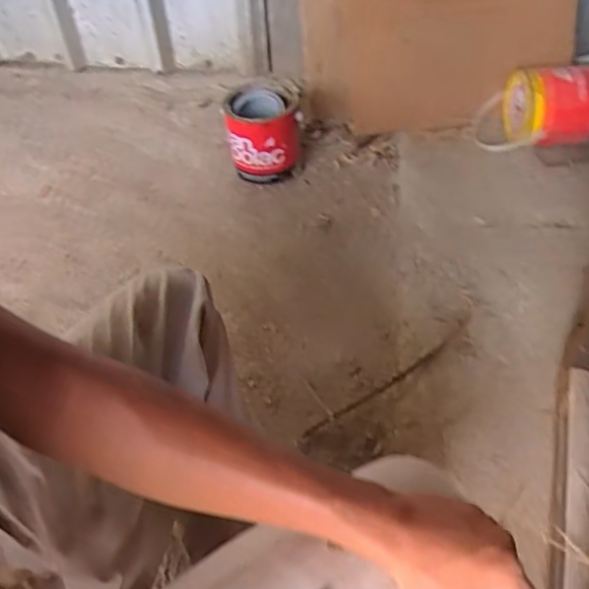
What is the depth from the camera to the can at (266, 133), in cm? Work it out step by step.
Edges: (261, 85), (261, 182)
Physical size across the line of sight ≈ 20.3 cm
Size in pixels = 182 - 85 = 97 px
Focal length ≈ 590 px
Distance from the camera = focal length · physical size / size in pixels = 590 · 20.3 / 97 = 123.5 cm
